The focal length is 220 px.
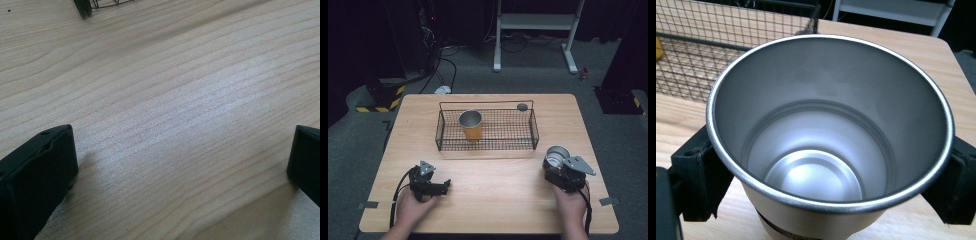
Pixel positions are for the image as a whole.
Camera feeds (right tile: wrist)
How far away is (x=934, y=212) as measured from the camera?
0.18m

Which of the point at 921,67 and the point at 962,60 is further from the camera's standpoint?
the point at 962,60

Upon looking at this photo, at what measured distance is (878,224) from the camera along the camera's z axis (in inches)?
6.52

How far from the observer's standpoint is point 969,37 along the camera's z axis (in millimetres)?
1826

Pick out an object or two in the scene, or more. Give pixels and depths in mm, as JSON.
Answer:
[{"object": "steel cup", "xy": [828, 145], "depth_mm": 125}]

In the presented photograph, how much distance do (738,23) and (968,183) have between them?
1.420ft

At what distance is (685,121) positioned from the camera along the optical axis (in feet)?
0.71

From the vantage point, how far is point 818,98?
108mm

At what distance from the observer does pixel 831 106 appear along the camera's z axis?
0.363 feet

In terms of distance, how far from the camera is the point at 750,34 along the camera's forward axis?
36.6cm

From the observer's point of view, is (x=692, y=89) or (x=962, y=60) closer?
(x=692, y=89)

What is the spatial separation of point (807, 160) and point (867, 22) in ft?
6.92

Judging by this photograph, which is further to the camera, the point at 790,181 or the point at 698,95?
the point at 698,95

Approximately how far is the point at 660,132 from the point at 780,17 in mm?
332

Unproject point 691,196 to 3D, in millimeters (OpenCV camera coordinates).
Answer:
(-39, 24, 64)

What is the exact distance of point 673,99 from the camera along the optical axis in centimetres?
23.7

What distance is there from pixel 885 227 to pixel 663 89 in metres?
0.28

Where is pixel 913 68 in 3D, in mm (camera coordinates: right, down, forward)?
(35, -19, 82)
